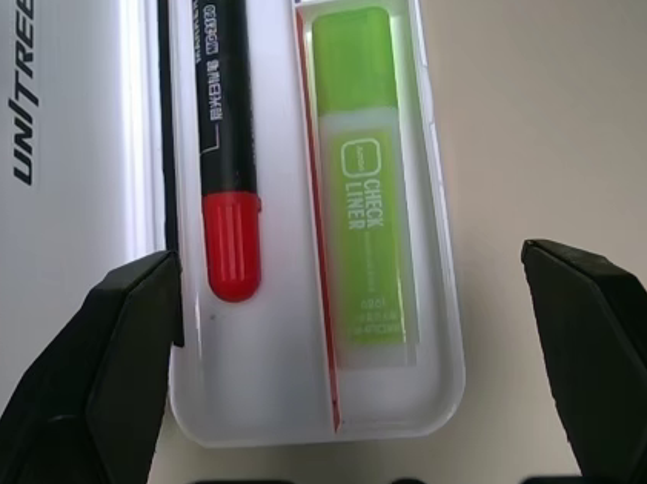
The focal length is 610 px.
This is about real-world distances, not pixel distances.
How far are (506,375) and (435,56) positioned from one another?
102 millimetres

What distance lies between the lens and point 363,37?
188 millimetres

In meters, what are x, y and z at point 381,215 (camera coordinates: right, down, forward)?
(0.017, -0.007, 0.175)

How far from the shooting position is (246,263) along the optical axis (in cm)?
18.2

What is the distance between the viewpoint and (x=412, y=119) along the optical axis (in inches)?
7.44

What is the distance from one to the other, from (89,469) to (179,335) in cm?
10.4

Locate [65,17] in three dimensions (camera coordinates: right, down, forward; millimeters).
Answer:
(-72, -63, 167)

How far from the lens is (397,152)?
18.2cm

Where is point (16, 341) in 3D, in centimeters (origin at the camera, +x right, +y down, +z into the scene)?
(-6.9, 2.3, 13.4)

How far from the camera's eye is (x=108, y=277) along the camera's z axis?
10.5 centimetres

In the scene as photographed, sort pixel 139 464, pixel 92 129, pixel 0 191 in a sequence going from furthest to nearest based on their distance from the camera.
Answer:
pixel 92 129 > pixel 0 191 > pixel 139 464

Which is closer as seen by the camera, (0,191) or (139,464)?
(139,464)

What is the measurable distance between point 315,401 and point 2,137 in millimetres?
109

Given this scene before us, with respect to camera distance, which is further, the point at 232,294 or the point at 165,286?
the point at 232,294

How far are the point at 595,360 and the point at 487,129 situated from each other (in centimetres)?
11.2

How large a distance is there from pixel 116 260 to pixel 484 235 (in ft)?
0.359

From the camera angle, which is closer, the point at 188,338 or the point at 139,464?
the point at 139,464

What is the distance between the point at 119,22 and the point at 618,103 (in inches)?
6.18

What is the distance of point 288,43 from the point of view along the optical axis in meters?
0.201

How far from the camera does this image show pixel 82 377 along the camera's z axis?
82mm

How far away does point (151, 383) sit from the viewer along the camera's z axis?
10.4 centimetres

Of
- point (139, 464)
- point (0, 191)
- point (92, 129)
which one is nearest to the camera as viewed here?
point (139, 464)

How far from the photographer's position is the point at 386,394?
0.175 m
